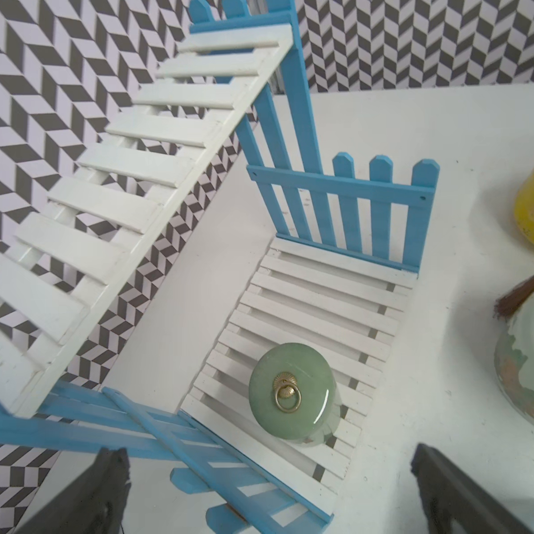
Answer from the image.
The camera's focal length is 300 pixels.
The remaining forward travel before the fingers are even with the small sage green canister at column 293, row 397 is 5.3 inches.
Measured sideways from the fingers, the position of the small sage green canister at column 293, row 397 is 1.3 inches right.
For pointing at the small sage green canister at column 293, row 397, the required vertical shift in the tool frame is down.
